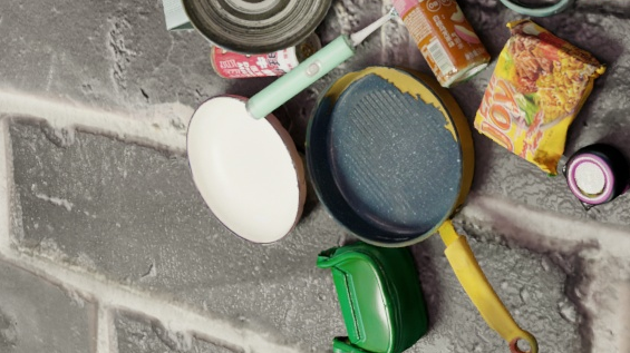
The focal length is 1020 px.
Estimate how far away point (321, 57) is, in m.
1.115
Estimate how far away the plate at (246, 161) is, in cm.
123.9
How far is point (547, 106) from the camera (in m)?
0.978
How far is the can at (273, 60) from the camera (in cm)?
120.2
